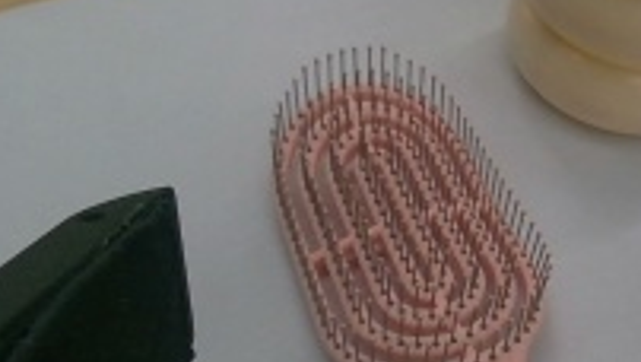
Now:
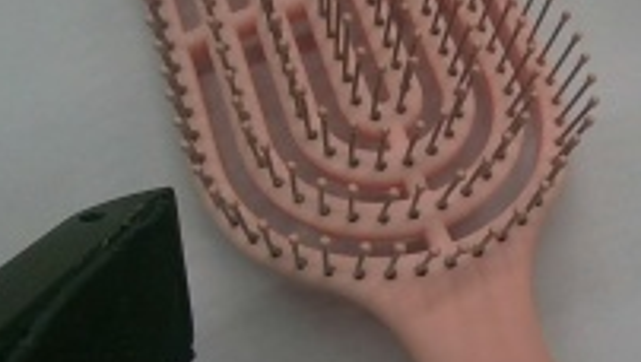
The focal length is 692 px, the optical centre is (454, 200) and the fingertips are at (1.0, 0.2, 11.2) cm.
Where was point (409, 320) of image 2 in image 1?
out of view
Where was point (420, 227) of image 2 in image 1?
[458, 348]
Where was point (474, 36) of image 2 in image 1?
[480, 242]
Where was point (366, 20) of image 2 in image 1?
[417, 238]
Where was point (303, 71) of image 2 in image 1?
[381, 269]
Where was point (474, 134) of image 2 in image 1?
[486, 295]
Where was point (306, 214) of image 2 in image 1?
[390, 346]
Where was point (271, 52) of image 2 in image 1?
[362, 260]
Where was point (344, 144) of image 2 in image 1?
[409, 306]
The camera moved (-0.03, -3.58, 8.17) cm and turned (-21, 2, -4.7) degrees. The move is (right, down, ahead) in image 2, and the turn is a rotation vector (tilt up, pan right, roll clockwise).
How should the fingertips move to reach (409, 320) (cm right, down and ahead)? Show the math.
Same point in image 1: out of view, so can't triangulate
Depth ≈ 10.9 cm
Right of the camera = (x − centre x) × depth / focal length = (409 − 454) × 10.9 / 692 = -0.7 cm
Down from the camera = (y − centre y) × depth / focal length = (320 − 200) × 10.9 / 692 = 1.9 cm
From the fingertips = (right, down, depth) − fingertips = (-0.7, 1.9, 10.9) − (1.0, 0.2, 11.2) = (-1.7, 1.7, -0.3) cm
Would the fingertips close on that exact spot? maybe
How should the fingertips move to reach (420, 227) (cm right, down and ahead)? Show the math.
Same point in image 1: (458, 348)
Lens distortion: small
Corrected for the turn = (458, 348) rotated by (21, -2, 4.7) degrees = (432, 90)
Disparity in y = 90 − 227 = -137 px
Pixels from centre = 90 − 200 = -110 px
Depth = (focal length × move down − pixels from centre × move ahead) / disparity = (692 × (-3.58) − (-110) × 8.17) / (-137) = (-2477.36 − (-898.7)) / (-137) = -1578.66 / (-137) = 11.5 cm
Right of the camera = (x − centre x) × depth / focal length = (420 − 454) × 11.5 / 692 = -0.6 cm
Down from the camera = (y − centre y) × depth / focal length = (227 − 200) × 11.5 / 692 = 0.4 cm
From the fingertips = (right, down, depth) − fingertips = (-0.6, 0.4, 11.5) − (1.0, 0.2, 11.2) = (-1.6, 0.2, 0.3) cm
Would the fingertips close on that exact spot? yes
